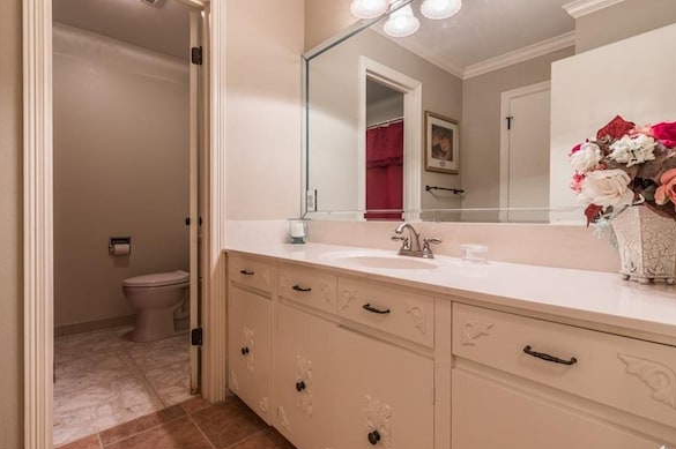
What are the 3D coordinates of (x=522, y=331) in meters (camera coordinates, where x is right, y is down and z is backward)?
(0.36, 0.21, -0.64)

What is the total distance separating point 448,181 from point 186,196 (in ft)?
8.11

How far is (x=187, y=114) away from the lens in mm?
2994

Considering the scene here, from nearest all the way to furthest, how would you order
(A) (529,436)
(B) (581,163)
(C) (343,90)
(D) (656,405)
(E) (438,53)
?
(D) (656,405)
(A) (529,436)
(B) (581,163)
(E) (438,53)
(C) (343,90)

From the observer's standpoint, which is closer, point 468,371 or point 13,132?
point 468,371

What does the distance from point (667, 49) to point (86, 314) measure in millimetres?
3515

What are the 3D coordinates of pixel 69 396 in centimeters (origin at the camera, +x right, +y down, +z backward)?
(-140, 90, -164)

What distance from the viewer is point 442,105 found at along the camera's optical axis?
1.44 meters

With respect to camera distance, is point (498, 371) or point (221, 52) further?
point (221, 52)

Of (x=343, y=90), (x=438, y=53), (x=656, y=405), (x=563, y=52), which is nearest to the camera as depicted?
(x=656, y=405)

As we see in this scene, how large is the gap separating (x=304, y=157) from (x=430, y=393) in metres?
1.55

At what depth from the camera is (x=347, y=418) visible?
3.28ft

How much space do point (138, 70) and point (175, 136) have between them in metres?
0.59

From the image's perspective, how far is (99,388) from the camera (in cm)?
172

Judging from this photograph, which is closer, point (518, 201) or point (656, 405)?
point (656, 405)

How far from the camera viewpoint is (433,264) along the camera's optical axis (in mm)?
1186

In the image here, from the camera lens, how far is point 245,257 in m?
1.49

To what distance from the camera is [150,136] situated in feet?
9.17

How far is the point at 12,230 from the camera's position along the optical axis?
1.14 m

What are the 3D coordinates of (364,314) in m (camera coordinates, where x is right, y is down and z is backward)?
(0.08, 0.27, -0.95)

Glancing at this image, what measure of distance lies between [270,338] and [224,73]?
1333mm

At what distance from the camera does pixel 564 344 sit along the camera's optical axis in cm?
59

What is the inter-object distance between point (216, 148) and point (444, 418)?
1.48 meters
